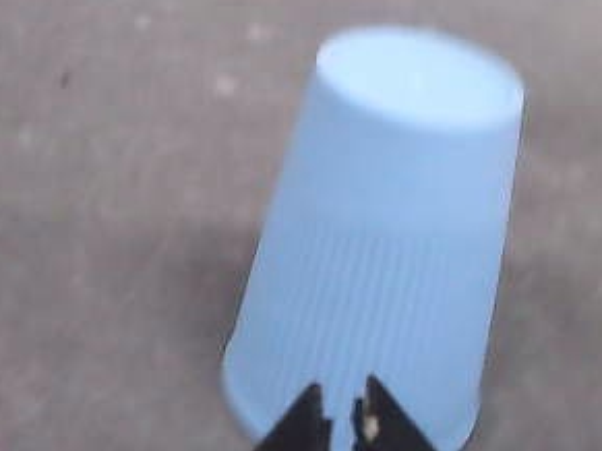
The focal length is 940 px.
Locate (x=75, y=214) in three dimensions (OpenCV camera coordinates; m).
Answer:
(-0.086, -0.005, 0.366)

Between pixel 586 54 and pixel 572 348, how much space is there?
0.300 m

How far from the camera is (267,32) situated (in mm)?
543

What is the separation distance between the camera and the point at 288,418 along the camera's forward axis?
114 millimetres

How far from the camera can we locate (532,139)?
1.562 ft

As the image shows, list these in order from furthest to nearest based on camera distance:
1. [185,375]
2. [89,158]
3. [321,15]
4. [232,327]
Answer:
[321,15]
[89,158]
[232,327]
[185,375]

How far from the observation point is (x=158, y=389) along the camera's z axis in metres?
0.296

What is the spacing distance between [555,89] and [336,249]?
0.328 meters

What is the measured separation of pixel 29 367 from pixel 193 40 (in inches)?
10.43

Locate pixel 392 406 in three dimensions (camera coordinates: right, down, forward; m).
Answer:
(0.011, 0.022, 0.115)

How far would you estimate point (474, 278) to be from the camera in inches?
10.02

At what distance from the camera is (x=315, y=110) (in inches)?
9.62

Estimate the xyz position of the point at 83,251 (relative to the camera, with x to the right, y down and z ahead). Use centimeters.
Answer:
(-7.9, 0.9, 34.8)

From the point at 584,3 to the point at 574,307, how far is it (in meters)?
0.380

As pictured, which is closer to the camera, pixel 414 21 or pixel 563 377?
pixel 563 377

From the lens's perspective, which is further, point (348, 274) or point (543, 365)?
point (543, 365)

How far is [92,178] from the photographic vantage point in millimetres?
389

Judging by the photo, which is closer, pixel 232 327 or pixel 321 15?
pixel 232 327

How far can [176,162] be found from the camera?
0.409m

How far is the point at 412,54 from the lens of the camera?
259mm

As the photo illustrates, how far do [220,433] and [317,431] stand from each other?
0.179 meters

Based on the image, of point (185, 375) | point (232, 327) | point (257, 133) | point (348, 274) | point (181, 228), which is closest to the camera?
point (348, 274)

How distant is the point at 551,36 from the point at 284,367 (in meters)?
0.407
